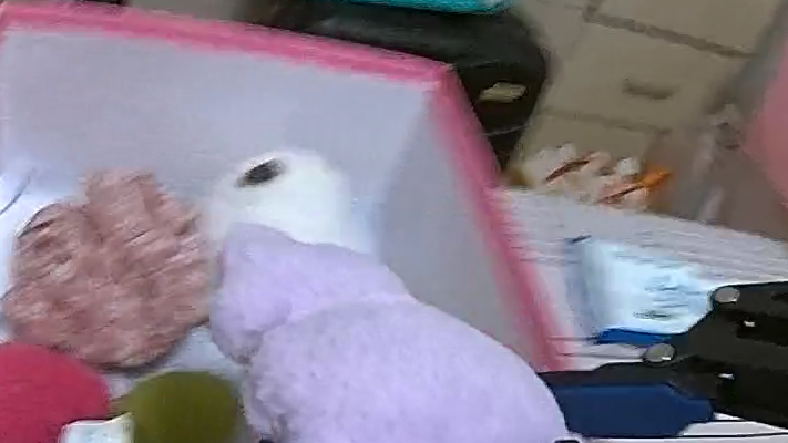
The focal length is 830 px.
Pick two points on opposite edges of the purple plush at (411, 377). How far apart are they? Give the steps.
Actual size ≈ 5.1 cm
Edge pixels: (261, 434), (499, 344)
Size in pixels = √((499 - 261)² + (434 - 344)²) = 254 px
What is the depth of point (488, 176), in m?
0.328
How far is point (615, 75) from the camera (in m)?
1.329
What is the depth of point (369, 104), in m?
0.375
